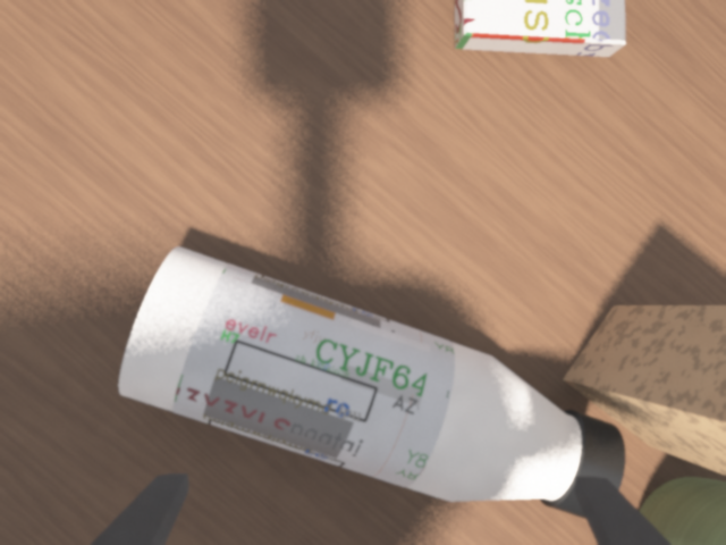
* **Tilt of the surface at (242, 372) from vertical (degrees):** 81 deg
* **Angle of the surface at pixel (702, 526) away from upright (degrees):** 3 deg
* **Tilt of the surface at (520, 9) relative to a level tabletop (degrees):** 0 deg
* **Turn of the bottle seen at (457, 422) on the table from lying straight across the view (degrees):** 19 deg
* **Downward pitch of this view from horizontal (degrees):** 82 deg
